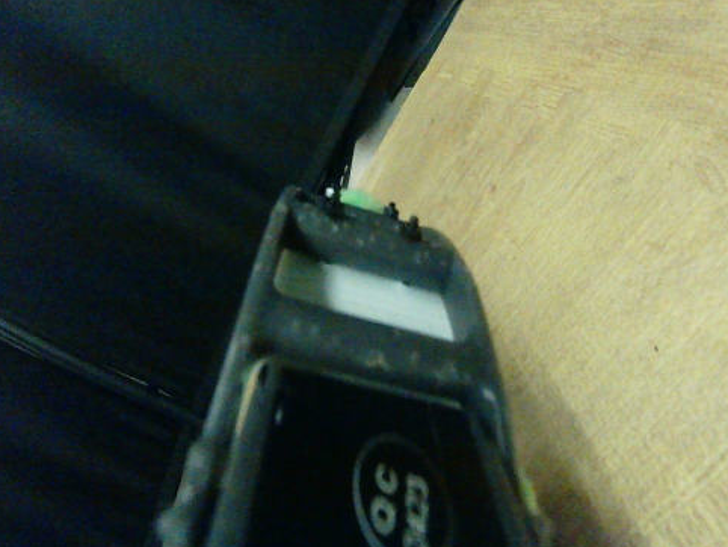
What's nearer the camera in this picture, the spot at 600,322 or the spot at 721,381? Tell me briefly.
The spot at 721,381, by the look of it.
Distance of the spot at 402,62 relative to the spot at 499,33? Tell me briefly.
Approximately 17.8 centimetres.
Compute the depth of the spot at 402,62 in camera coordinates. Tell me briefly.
52.6 centimetres or so.
